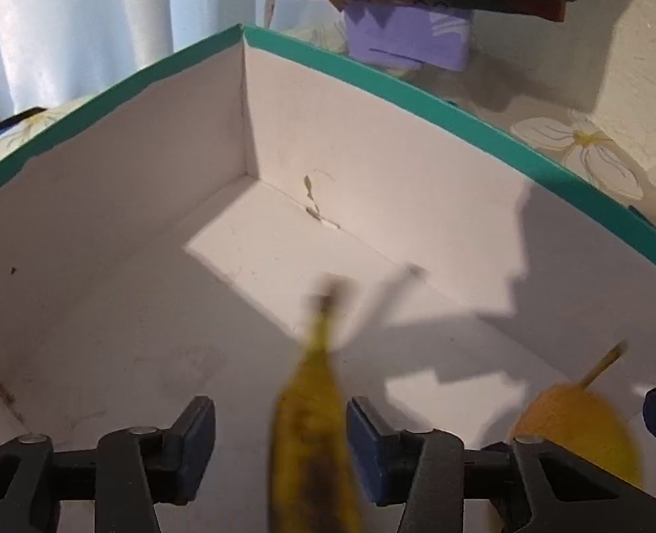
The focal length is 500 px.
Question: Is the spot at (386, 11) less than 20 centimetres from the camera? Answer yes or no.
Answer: No.

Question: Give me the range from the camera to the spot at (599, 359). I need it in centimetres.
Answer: 22.4 centimetres.

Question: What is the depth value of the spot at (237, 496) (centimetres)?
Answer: 19.8 centimetres.

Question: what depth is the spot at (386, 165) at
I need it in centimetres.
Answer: 24.5 centimetres.

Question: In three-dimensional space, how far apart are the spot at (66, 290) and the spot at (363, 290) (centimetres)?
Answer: 15.6 centimetres.

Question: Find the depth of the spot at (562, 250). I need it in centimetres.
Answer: 20.6 centimetres.

